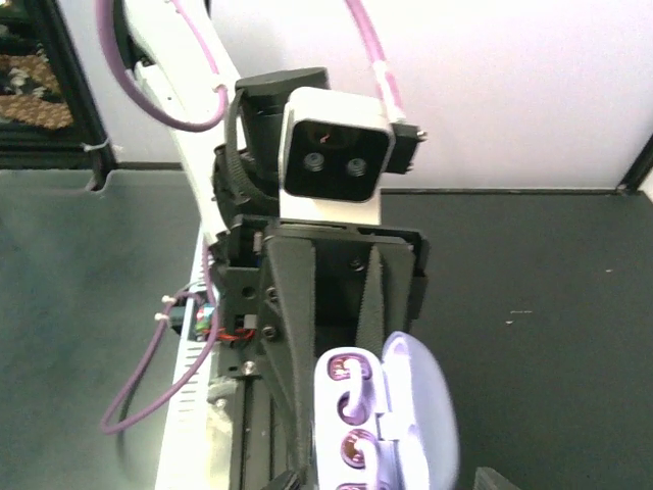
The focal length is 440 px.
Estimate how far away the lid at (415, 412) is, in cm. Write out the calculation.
Real span ≈ 2.0 cm
Edges: (395, 418), (451, 403)
Span in pixels = √((451 - 395)² + (418 - 403)²) = 58 px
Depth = focal length × real span / span in pixels = 440 × 2.0 / 58 = 15.2 cm
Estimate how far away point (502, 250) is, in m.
0.723
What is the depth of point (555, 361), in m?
0.589
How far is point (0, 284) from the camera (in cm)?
55.8
